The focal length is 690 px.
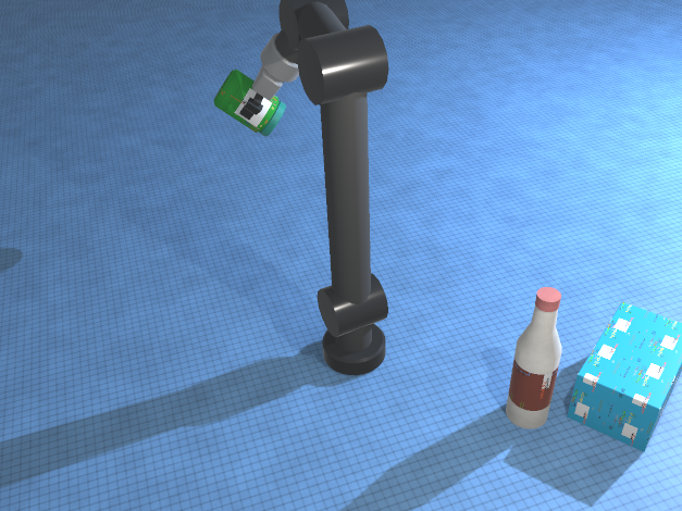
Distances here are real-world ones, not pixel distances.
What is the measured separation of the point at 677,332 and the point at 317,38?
66.9 cm

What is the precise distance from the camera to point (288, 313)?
48.02 inches

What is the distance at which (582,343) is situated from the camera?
1132 mm

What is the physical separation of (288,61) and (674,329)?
28.30 inches

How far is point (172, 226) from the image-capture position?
4.768 feet

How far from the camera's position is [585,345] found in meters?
1.128

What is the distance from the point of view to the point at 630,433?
0.955 m

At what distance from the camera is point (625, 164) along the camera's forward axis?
157.4 centimetres

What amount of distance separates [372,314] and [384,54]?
0.397 metres

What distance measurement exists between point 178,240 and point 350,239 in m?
0.571

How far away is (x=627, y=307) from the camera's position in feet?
3.484

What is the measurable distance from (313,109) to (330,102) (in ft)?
3.467

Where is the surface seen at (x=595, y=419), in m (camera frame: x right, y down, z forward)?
(0.362, 0.233, 0.980)

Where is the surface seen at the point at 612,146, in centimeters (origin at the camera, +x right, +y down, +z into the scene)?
(64.2, -25.8, 164.3)

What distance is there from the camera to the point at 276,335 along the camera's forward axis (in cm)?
117.7

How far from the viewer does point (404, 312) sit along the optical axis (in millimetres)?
1209

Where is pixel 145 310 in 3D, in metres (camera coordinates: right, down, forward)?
(-0.353, 0.099, 1.243)
